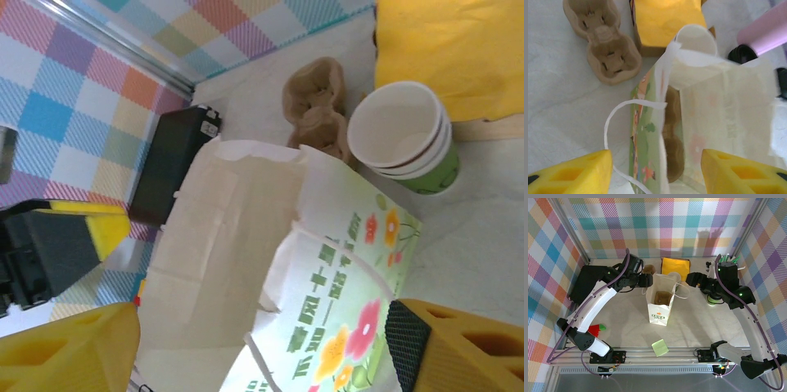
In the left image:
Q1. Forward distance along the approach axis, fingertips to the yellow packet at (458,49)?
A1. 36.4 centimeters.

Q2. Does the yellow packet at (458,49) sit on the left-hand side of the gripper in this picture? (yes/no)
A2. No.

